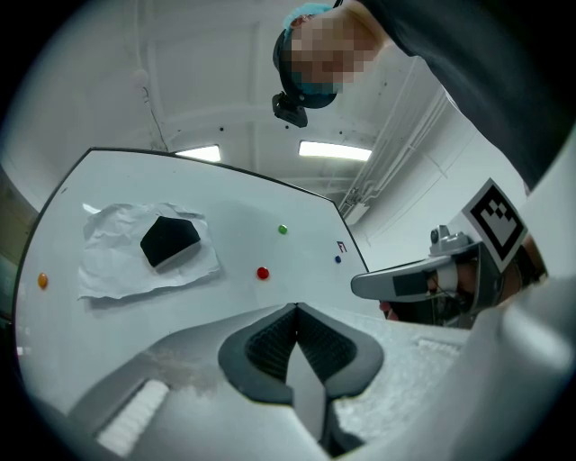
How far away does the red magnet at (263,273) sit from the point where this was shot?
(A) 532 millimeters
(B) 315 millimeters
B
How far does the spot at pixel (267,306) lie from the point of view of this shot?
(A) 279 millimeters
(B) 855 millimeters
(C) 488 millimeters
A
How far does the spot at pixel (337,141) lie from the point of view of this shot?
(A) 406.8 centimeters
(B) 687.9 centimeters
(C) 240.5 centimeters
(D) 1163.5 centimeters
C
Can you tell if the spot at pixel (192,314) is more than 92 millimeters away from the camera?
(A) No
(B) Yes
B
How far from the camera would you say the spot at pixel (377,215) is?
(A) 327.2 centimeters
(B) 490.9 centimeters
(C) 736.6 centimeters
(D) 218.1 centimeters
A
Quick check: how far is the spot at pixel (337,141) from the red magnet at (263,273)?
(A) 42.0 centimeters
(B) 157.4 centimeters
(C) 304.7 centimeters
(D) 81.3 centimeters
C
